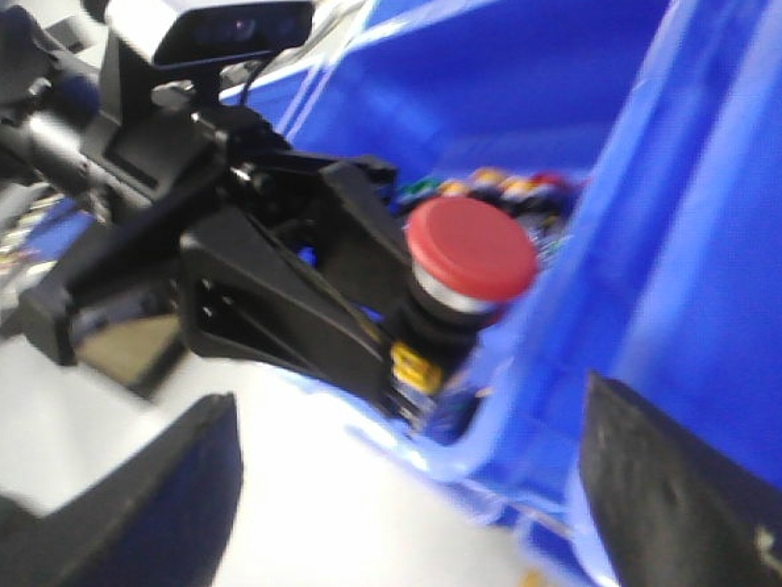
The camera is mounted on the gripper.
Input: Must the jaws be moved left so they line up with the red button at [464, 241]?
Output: Nope
